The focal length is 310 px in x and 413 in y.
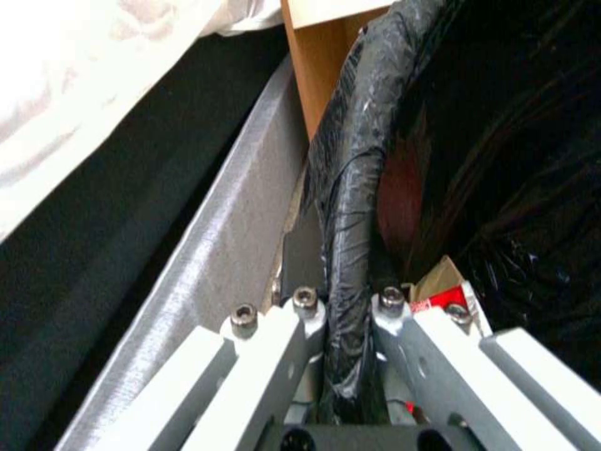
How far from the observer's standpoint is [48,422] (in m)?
0.283

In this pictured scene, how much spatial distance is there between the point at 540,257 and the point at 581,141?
0.224ft

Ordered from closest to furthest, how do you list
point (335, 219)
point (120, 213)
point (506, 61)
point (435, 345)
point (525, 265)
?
point (435, 345)
point (335, 219)
point (506, 61)
point (525, 265)
point (120, 213)

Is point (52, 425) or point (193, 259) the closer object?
point (52, 425)

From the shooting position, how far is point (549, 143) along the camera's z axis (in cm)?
19.2

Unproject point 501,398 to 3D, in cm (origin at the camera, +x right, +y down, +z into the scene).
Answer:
(4.1, 2.6, 6.1)

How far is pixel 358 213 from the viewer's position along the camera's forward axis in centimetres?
9.3

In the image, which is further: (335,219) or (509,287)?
(509,287)

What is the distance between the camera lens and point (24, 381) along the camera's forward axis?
10.39 inches

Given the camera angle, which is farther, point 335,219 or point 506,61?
point 506,61

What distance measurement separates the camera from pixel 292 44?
52.6 centimetres

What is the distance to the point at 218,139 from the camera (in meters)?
0.512

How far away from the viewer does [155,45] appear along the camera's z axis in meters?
0.328

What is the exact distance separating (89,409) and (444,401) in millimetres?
343

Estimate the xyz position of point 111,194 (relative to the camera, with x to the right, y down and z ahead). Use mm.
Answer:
(-207, -25, 334)

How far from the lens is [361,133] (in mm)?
94

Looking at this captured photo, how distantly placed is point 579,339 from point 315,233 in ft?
0.726

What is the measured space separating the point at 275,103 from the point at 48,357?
0.470 m

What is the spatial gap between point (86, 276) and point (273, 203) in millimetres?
333

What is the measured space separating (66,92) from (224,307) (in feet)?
0.872

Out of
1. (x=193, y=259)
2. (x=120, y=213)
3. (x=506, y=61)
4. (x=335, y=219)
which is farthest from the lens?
(x=193, y=259)

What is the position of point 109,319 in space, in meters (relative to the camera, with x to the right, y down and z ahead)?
(-0.210, 0.078, 0.336)

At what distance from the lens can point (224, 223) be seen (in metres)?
0.434
